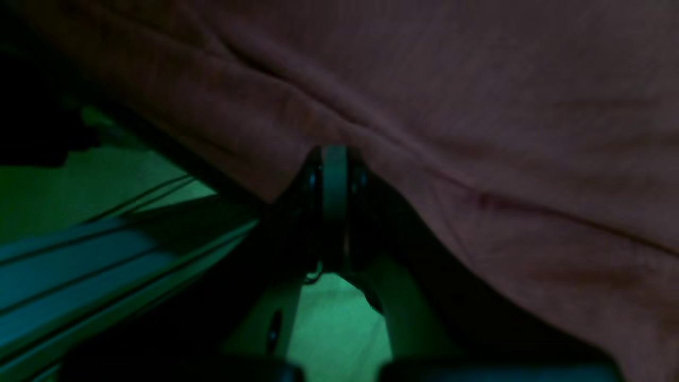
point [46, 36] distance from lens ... 17.6 cm
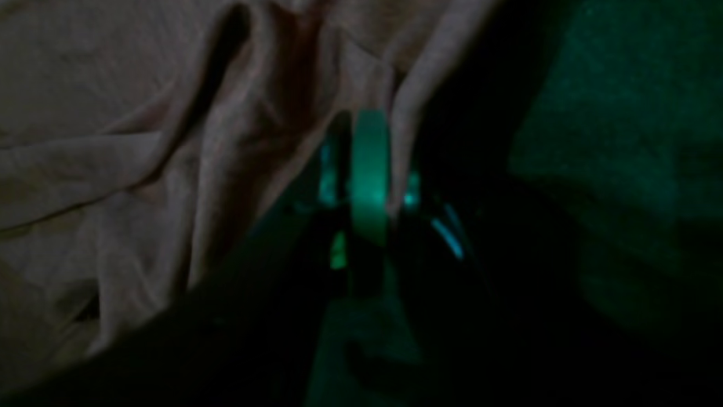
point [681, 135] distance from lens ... 8.2 cm
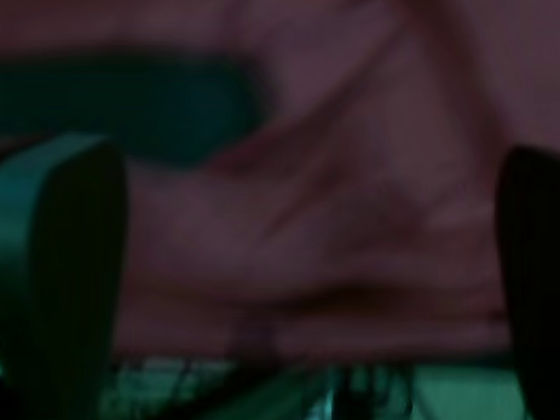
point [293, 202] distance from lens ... 21.0 cm
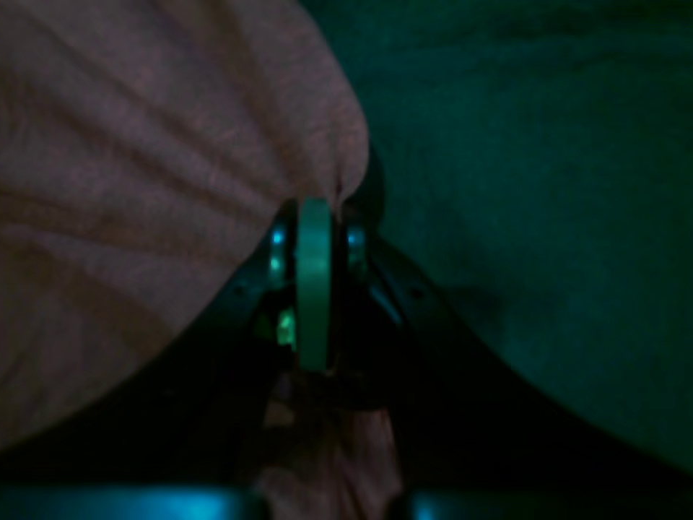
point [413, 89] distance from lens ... 13.5 cm
